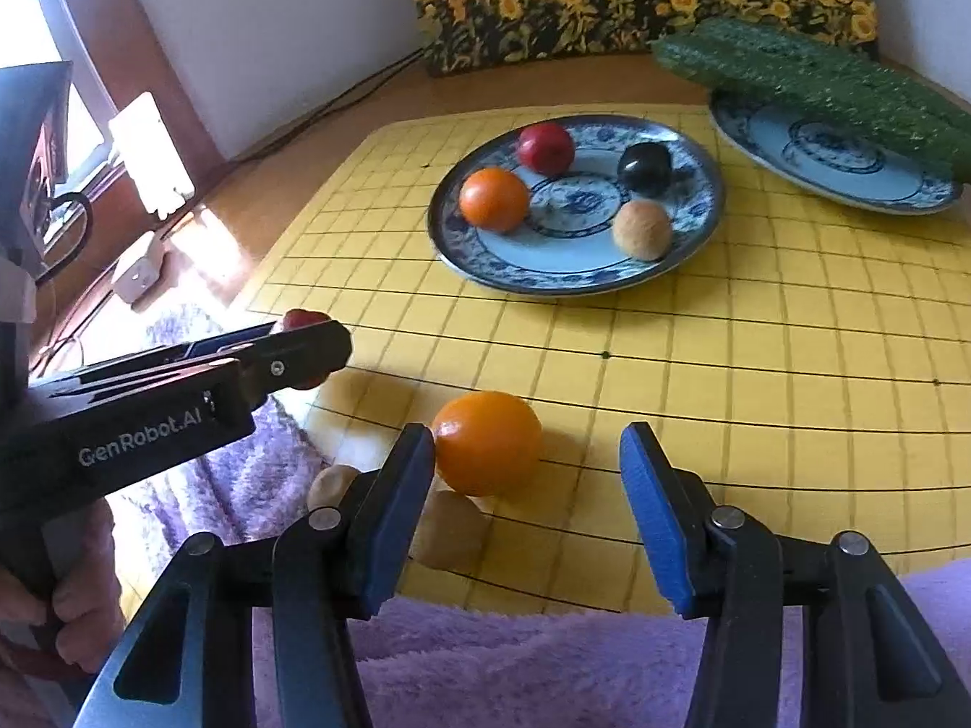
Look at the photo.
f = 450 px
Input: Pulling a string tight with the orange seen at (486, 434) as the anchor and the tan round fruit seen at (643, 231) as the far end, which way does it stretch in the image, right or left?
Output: Right.
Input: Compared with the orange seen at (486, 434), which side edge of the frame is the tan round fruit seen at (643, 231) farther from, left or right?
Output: Left.
